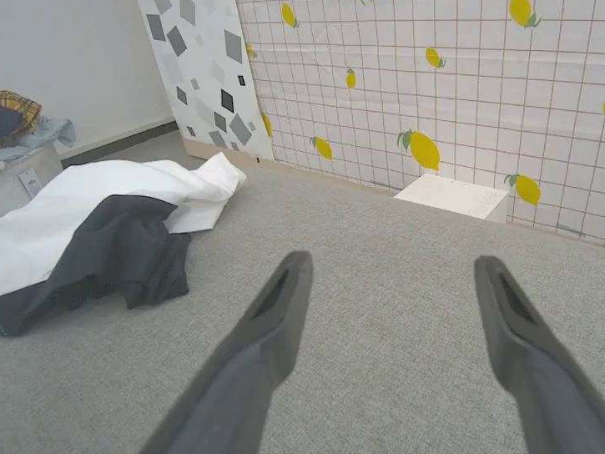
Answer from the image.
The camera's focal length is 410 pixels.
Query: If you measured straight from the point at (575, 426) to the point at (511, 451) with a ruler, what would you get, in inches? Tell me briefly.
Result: Straight line: 6.4 inches.
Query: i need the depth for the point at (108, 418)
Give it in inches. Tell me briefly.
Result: Estimated at 10.5 inches.
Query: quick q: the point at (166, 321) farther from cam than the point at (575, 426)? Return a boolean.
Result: true
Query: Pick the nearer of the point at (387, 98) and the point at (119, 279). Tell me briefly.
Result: The point at (119, 279) is nearer.
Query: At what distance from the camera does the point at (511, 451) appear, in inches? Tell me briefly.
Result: It's roughly 7.4 inches from the lens.
